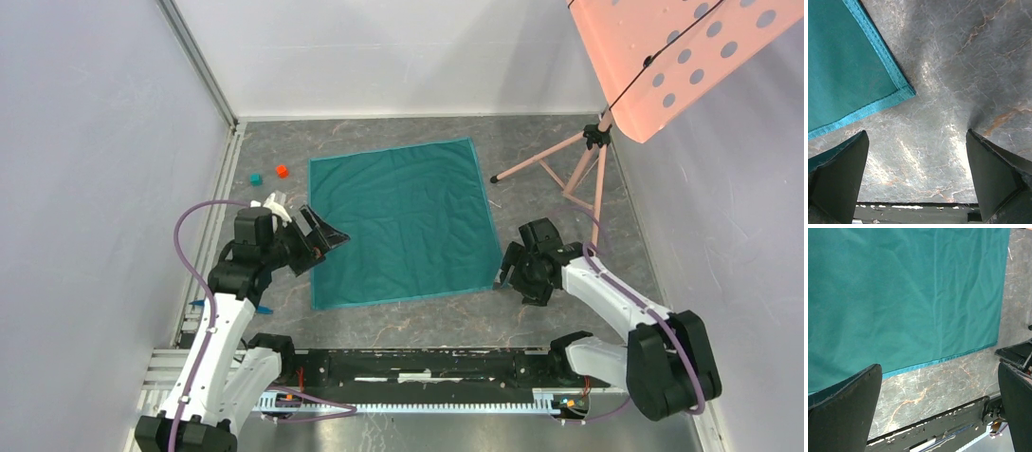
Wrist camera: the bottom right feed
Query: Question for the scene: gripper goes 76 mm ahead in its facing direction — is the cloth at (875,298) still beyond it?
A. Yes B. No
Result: A
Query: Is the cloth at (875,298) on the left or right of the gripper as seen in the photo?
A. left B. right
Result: A
